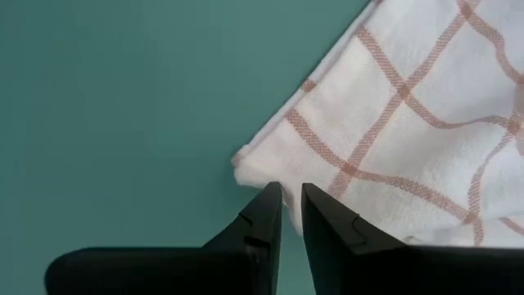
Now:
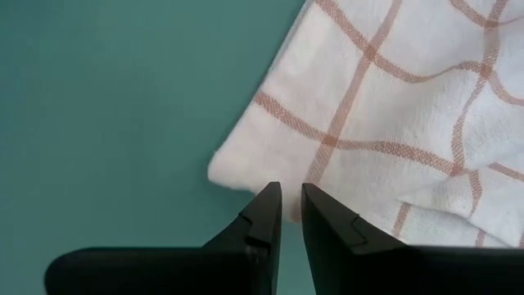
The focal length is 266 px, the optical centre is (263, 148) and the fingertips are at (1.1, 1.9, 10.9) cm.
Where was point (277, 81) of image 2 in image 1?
[310, 103]
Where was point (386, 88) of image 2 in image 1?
[413, 128]
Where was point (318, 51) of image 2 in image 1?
[354, 81]
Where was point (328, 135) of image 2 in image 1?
[348, 164]
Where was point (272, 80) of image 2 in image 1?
[306, 101]
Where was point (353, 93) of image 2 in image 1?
[379, 127]
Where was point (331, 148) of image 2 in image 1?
[349, 176]
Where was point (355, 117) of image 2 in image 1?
[377, 151]
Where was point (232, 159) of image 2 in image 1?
[254, 168]
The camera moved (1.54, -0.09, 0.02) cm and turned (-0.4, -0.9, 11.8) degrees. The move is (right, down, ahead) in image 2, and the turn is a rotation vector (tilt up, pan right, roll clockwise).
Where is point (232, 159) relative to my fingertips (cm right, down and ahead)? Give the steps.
Same point in image 1: (254, 168)
Lens distortion: small
With the camera's turn undone = (254, 168) rotated by (0.4, 0.9, -11.8) degrees = (262, 167)
Shift in x = 262 - 232 = 30 px
Pixels from centre = 262 - 263 = -1 px
Depth = (focal length * move right - pixels from centre * move ahead) / shift = (266 * 1.54 - (-1) * 0.02) / 30 = (409.64 - (-0.02)) / 30 = 409.66 / 30 = 13.7 cm
Right of the camera = (x - centre x) * depth / focal length = (232 - 263) * 13.7 / 266 = -1.6 cm
Down from the camera = (y - centre y) * depth / focal length = (159 - 148) * 13.7 / 266 = 0.6 cm
From the fingertips = (right, down, depth) - fingertips = (-1.6, 0.6, 13.7) - (1.1, 1.9, 10.9) = (-2.7, -1.3, 2.8) cm
Between the fingers? no
